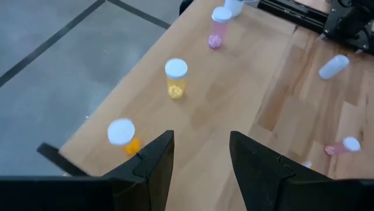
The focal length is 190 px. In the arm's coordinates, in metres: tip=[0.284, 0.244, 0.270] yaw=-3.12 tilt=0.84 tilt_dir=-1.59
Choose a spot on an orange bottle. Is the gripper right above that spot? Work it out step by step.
Orange bottle: at (123, 136)
Going straight down, the gripper lands at: (191, 175)
Gap right in the picture ≈ -0.069 m
Gap up in the picture ≈ 0.026 m
Picture right, in the arm's axes = (cos(yaw), sin(yaw)) = (cos(-3.12), sin(-3.12)) = (-1.000, -0.022)
Picture up, in the arm's axes = (-sin(yaw), cos(yaw)) = (0.022, -1.000)
Move = gap right × picture right + gap up × picture up = -0.069 × (-1.000, -0.022) + 0.026 × (0.022, -1.000) = (0.070, -0.024) m
New position = tip + move = (0.284, 0.244) + (0.070, -0.024) = (0.354, 0.220) m
Length of the move = √(0.070² + (-0.024)²) = 0.074 m
Lined up (within 0.02 m)? 0.074 ≥ 0.02, so no
